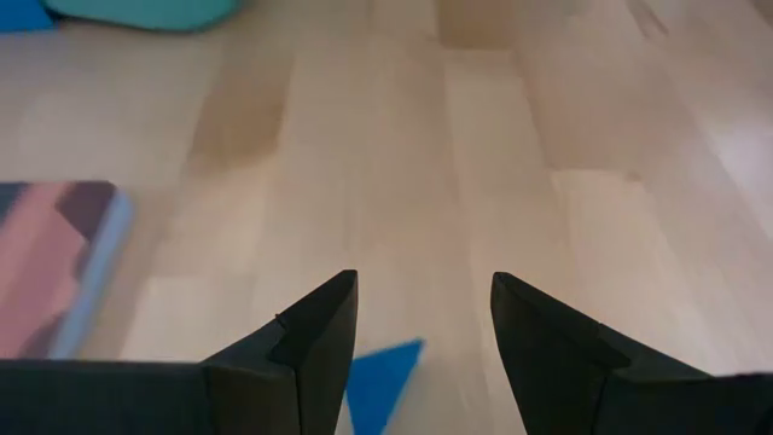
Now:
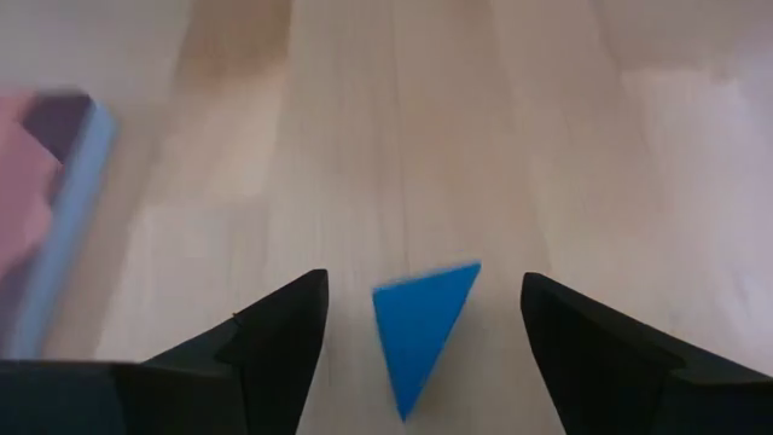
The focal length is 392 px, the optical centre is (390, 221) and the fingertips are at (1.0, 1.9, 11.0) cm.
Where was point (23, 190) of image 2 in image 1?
[54, 266]
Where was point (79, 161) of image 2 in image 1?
[102, 240]
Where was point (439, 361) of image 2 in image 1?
[390, 422]
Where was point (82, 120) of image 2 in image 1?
[107, 204]
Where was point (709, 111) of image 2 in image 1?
[621, 210]
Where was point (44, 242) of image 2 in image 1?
[68, 310]
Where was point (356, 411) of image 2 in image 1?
out of view
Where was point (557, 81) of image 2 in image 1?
[497, 178]
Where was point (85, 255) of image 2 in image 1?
[100, 322]
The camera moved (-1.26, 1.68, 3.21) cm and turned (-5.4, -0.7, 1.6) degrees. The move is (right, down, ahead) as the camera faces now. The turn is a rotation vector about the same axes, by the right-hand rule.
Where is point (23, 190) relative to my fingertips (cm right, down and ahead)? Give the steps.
Same point in image 1: (54, 266)
Lens distortion: small
Without the rotation = (54, 266) rotated by (5.4, 0.7, -1.6) degrees = (65, 238)
Parallax in y = 238 - 190 = 48 px
Pixels from centre = 238 - 221 = 17 px
Depth = (focal length * move down - pixels from centre * move ahead) / parallax = (392 * 1.68 - 17 * 3.21) / 48 = (658.56 - 54.57) / 48 = 603.99 / 48 = 12.6 cm
Right of the camera = (x - centre x) * depth / focal length = (23 - 390) * 12.6 / 392 = -11.8 cm
Down from the camera = (y - centre y) * depth / focal length = (190 - 221) * 12.6 / 392 = -1.0 cm
From the fingertips = (right, down, depth) - fingertips = (-11.8, -1.0, 12.6) - (1.0, 1.9, 11.0) = (-12.8, -2.9, 1.6) cm
Between the fingers? no
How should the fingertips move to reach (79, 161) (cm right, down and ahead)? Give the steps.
Same point in image 1: (102, 240)
Lens distortion: small
Without the rotation = (102, 240) rotated by (5.4, 0.7, -1.6) degrees = (110, 211)
Parallax in y = 211 - 161 = 50 px
Pixels from centre = 211 - 221 = -10 px
Depth = (focal length * move down - pixels from centre * move ahead) / parallax = (392 * 1.68 - (-10) * 3.21) / 50 = (658.56 - (-32.1)) / 50 = 690.66 / 50 = 13.8 cm
Right of the camera: about -11.1 cm
Down from the camera: about -2.2 cm
From the fingertips = (right, down, depth) - fingertips = (-11.1, -2.2, 13.8) - (1.0, 1.9, 11.0) = (-12.1, -4.1, 2.8) cm
Between the fingers? no
